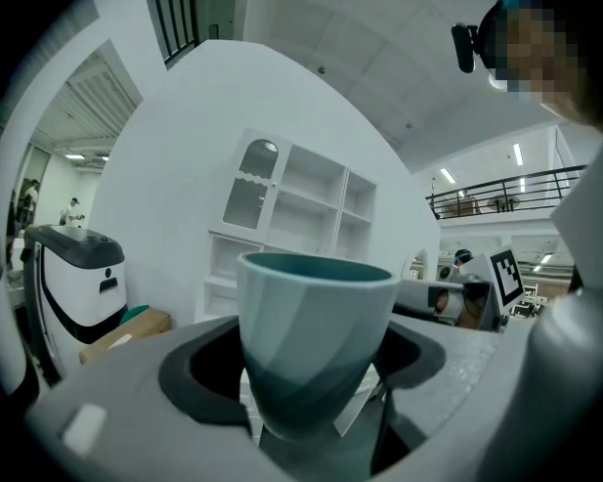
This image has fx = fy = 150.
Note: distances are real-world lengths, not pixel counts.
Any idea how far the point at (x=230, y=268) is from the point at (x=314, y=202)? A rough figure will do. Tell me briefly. About 680 mm apart.
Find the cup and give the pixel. (x=313, y=337)
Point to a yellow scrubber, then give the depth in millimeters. The camera can't see the yellow scrubber from here.
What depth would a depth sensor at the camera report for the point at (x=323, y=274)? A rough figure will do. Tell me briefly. About 105 mm from the camera.
